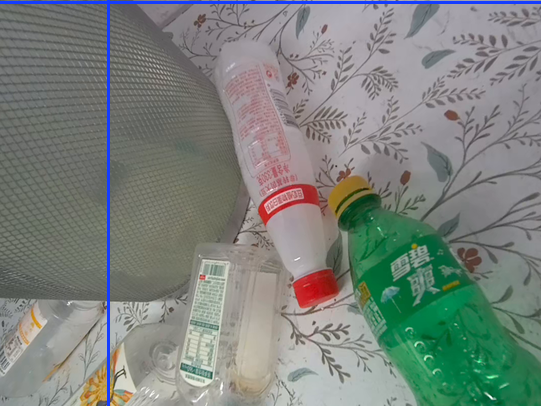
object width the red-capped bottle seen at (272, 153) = 50 mm
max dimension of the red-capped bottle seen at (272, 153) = 202 mm
